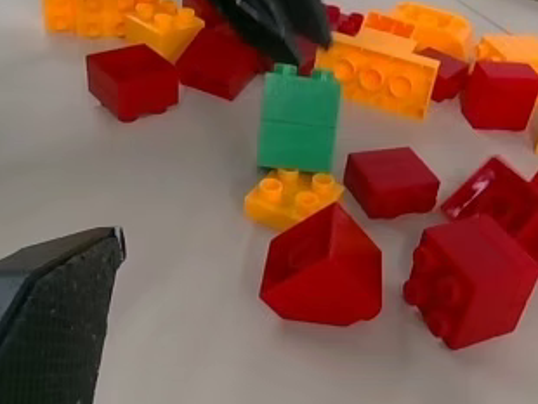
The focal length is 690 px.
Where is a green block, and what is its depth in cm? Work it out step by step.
Pixel: (308, 101)
Opposite edges: (265, 92), (341, 98)
Size in the image = sqrt((341 - 265)^2 + (98 - 92)^2) = 76 px
True size ≈ 3.1 cm
Distance = focal length * true size / size in the image = 690 * 3.1 / 76 = 28.1 cm
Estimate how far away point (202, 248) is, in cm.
25.7
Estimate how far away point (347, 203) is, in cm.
29.0
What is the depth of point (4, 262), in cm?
7.9
